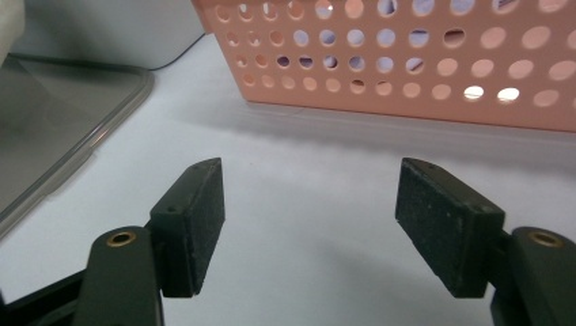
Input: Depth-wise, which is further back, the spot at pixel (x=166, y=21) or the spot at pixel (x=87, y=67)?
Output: The spot at pixel (x=87, y=67).
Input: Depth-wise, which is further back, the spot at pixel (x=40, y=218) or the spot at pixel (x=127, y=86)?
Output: The spot at pixel (x=127, y=86).
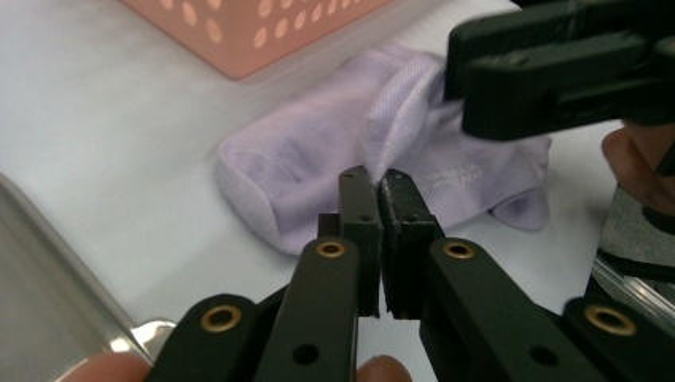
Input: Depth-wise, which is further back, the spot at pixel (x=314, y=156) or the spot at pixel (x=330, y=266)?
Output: The spot at pixel (x=314, y=156).
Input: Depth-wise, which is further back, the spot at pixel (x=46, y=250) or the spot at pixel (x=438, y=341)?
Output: The spot at pixel (x=46, y=250).
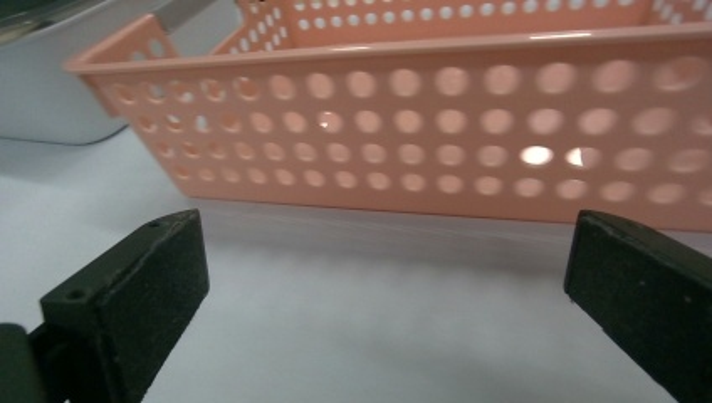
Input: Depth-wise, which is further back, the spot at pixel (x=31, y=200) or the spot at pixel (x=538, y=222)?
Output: The spot at pixel (x=31, y=200).
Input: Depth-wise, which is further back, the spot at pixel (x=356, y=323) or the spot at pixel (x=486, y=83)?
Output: The spot at pixel (x=356, y=323).
